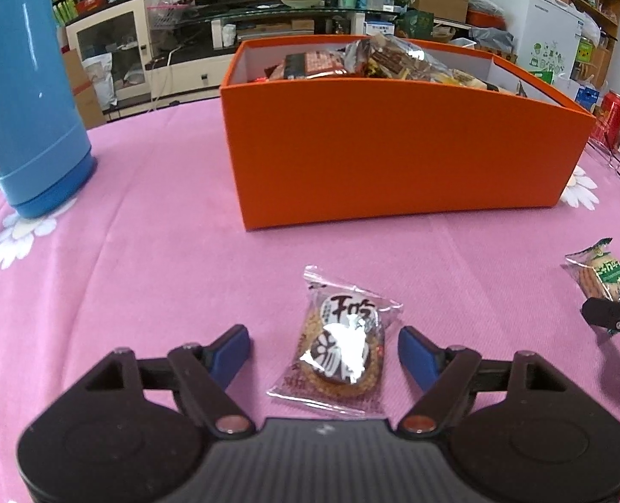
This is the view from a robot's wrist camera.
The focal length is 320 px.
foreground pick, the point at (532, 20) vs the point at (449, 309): the point at (449, 309)
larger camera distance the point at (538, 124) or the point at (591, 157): the point at (591, 157)
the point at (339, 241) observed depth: 8.3 inches
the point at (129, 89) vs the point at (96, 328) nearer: the point at (96, 328)
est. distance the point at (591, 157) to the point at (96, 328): 24.8 inches
